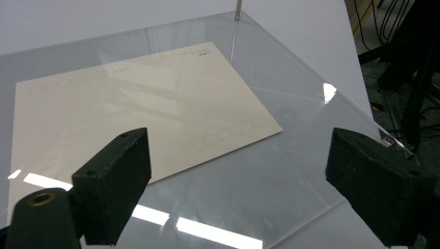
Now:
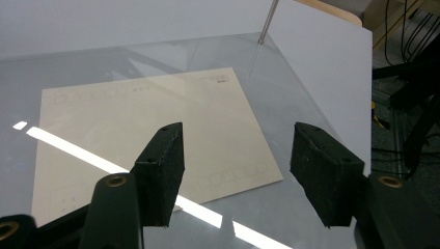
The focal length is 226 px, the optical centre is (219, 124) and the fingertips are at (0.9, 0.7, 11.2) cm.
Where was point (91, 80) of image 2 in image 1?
[69, 69]
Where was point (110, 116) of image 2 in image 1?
[90, 98]
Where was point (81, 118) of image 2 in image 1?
[59, 103]
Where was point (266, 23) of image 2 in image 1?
[238, 1]
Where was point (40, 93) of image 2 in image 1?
[15, 86]
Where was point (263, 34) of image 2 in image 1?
[237, 11]
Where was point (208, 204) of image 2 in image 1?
[205, 165]
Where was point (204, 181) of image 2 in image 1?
[199, 142]
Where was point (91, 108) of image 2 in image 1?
[70, 93]
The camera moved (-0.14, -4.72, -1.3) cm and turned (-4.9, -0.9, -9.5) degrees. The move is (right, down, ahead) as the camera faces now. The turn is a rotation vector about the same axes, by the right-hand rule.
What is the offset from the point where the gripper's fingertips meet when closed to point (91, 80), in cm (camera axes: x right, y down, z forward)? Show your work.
In image 1: (69, 69)
Lens distortion: small
Corrected for the turn = (69, 69) rotated by (4.9, 0.9, 9.5) degrees = (83, 24)
Disparity in y = 24 − 80 = -56 px
Pixels from centre = 24 − 124 = -100 px
Depth = (focal length × move down − pixels from centre × move ahead) / disparity = (226 × (-4.72) − (-100) × (-1.3)) / (-56) = (-1066.72 − 130) / (-56) = -1196.72 / (-56) = 21.4 cm
Right of the camera = (x − centre x) × depth / focal length = (91 − 219) × 21.4 / 226 = -12.1 cm
Down from the camera = (y − centre y) × depth / focal length = (80 − 124) × 21.4 / 226 = -4.2 cm
Offset = (right, down, depth) − fingertips = (-12.1, -4.2, 21.4) − (0.9, 0.7, 11.2) = (-13.0, -4.9, 10.2) cm
Is that point where the fingertips would close? no
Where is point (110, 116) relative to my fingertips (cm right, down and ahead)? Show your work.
In image 1: (90, 98)
Lens distortion: small
Corrected for the turn = (90, 98) rotated by (4.9, 0.9, 9.5) degrees = (100, 58)
Disparity in y = 58 − 116 = -58 px
Pixels from centre = 58 − 124 = -66 px
Depth = (focal length × move down − pixels from centre × move ahead) / disparity = (226 × (-4.72) − (-66) × (-1.3)) / (-58) = (-1066.72 − 85.8) / (-58) = -1152.52 / (-58) = 19.9 cm
Right of the camera = (x − centre x) × depth / focal length = (110 − 219) × 19.9 / 226 = -9.6 cm
Down from the camera = (y − centre y) × depth / focal length = (116 − 124) × 19.9 / 226 = -0.7 cm
Offset = (right, down, depth) − fingertips = (-9.6, -0.7, 19.9) − (0.9, 0.7, 11.2) = (-10.5, -1.4, 8.7) cm
Is that point where the fingertips would close? no
